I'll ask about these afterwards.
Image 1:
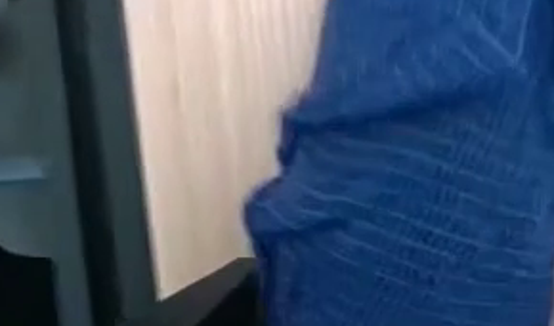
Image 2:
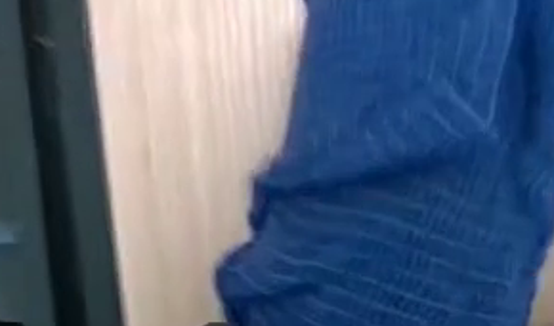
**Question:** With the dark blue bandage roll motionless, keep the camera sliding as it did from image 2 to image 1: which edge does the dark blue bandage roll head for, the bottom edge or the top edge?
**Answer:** the top edge

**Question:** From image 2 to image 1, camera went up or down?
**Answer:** down

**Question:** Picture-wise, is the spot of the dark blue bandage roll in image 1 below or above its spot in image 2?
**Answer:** above

